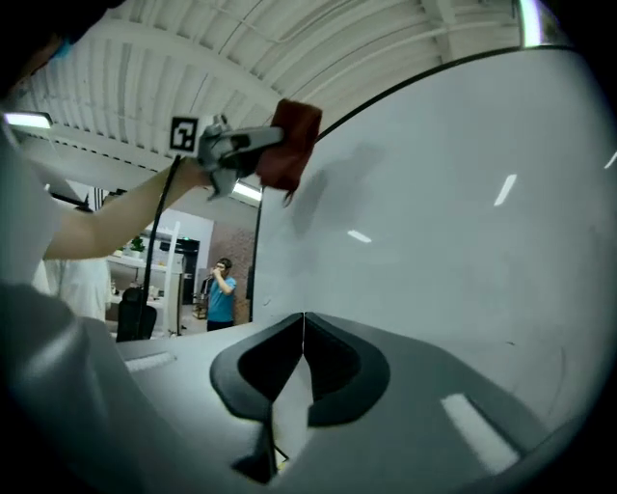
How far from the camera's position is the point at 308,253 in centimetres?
27.0

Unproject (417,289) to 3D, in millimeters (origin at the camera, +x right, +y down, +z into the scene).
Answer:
(128, 50, 136)

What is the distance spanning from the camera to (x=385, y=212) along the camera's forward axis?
0.183 metres

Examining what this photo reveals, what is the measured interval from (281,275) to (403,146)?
1.097ft

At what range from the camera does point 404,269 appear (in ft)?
0.500

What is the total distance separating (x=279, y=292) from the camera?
30.9 cm

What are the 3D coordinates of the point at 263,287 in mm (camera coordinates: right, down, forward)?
(-108, 107, 361)

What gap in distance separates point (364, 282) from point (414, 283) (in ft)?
0.205

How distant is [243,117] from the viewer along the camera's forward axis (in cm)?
104.8

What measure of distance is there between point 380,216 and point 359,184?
7.1 centimetres

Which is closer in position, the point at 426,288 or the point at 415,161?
the point at 426,288

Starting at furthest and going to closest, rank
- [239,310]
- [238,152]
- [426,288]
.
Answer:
[239,310]
[238,152]
[426,288]

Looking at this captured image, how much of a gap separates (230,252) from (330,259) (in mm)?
4312

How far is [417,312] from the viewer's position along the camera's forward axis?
0.425 feet

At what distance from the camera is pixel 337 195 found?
0.249m

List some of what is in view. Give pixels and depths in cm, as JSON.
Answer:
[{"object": "cloth", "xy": [288, 145], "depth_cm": 20.9}]

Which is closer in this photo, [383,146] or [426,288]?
[426,288]

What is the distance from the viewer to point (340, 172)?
0.255 m
